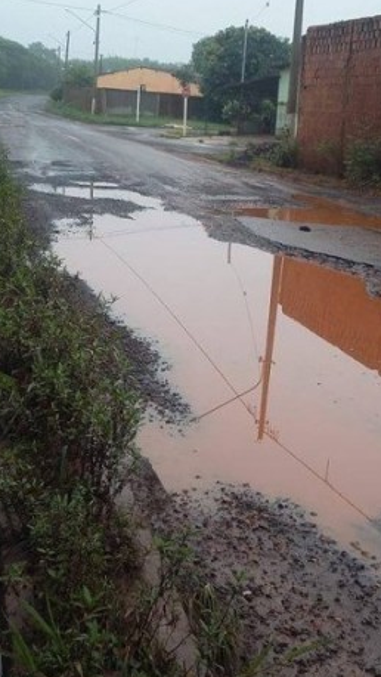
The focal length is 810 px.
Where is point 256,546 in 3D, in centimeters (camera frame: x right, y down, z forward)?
(26, 84, 325)

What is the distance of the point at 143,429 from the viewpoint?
444 centimetres

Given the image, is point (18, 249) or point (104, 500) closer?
point (104, 500)

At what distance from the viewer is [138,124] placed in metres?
45.6

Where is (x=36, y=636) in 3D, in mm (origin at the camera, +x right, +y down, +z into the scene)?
(-470, 906, 2472)

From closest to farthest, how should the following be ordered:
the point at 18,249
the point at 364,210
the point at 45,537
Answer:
the point at 45,537 → the point at 18,249 → the point at 364,210

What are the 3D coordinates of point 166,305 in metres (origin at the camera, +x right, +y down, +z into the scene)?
(-0.21, -0.29, 7.06)

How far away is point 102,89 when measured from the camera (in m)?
56.4

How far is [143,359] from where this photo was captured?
5.51 meters

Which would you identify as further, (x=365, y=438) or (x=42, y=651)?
(x=365, y=438)

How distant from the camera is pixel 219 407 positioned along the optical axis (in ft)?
15.6

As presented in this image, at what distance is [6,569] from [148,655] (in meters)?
0.83

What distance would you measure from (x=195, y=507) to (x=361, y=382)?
2032 mm

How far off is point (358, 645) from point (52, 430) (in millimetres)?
1530

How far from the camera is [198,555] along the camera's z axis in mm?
3132

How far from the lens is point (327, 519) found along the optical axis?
139 inches

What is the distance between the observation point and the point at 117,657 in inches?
87.4

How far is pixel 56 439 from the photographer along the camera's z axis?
11.2 ft

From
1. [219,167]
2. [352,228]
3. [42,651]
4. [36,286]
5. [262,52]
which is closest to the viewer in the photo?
[42,651]

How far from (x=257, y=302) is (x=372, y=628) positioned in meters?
4.63

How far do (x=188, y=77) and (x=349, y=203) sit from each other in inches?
1513

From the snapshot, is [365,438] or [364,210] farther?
[364,210]

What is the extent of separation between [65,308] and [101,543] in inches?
89.5
